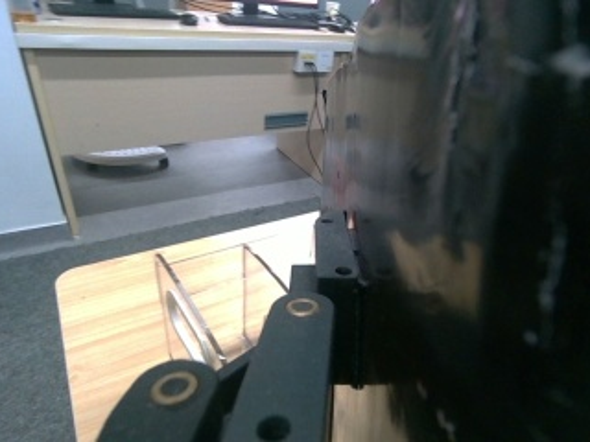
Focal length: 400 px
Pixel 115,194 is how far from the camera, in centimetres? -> It's 183.4cm away.
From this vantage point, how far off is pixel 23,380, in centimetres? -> I'd estimate 103.9cm.
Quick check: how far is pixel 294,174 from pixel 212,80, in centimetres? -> About 77.2cm, straight-line.
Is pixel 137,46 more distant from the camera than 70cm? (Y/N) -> Y
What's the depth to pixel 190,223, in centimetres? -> Estimated at 168.8cm.
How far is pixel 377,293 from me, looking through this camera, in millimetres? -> Looks like 86mm.
